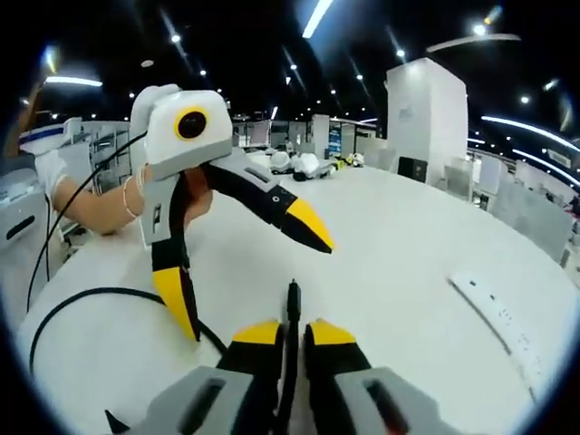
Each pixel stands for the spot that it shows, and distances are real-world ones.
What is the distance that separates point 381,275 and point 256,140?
5.706 feet

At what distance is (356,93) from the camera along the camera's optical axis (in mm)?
3882

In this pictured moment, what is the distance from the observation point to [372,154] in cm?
133.0

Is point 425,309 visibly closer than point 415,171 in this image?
Yes

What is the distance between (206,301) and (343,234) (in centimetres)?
19.2

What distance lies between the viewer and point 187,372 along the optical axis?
80 millimetres

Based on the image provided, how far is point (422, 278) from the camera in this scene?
16.2 centimetres

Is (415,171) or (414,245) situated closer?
(414,245)

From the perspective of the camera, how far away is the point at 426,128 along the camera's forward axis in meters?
1.823

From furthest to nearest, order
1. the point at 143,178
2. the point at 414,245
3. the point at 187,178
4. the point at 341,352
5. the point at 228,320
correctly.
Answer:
the point at 414,245, the point at 143,178, the point at 187,178, the point at 228,320, the point at 341,352

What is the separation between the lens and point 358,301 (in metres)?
0.143

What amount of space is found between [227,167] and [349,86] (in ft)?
16.808

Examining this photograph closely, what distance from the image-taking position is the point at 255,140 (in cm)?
161.6

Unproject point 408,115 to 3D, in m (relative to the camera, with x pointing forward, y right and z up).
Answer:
(2.078, 1.734, 1.744)

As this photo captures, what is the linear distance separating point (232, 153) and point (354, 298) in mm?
173

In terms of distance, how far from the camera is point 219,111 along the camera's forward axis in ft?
0.395

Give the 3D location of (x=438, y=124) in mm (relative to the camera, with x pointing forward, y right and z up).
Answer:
(1715, 1979, 1459)
